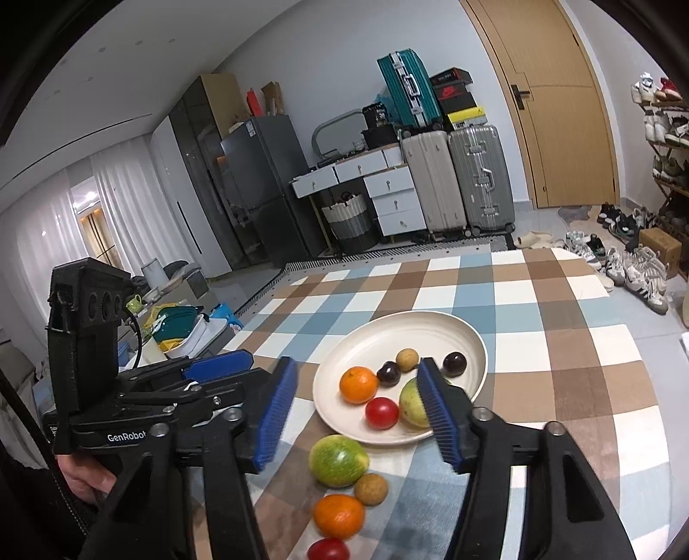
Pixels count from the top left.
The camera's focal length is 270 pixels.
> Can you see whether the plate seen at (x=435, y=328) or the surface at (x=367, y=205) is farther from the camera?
the surface at (x=367, y=205)
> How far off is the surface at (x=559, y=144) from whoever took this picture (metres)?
1.41 metres
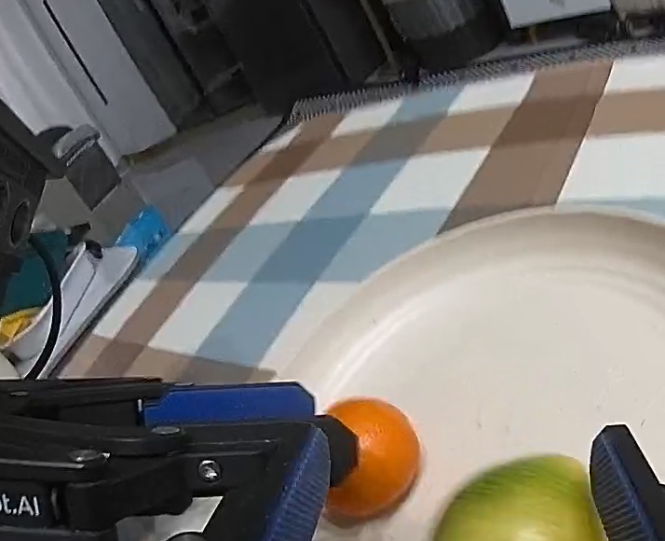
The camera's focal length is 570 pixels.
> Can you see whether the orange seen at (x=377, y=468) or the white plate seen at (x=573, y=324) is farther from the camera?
the white plate
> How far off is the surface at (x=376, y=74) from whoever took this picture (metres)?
2.31 metres
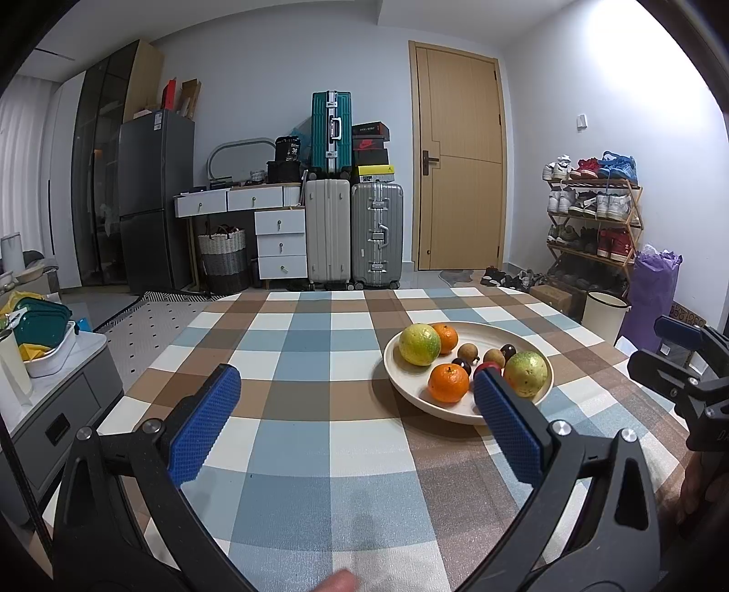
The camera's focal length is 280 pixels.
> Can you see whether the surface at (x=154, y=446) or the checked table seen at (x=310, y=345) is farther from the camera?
the checked table seen at (x=310, y=345)
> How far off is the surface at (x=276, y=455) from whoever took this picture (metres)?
0.22 metres
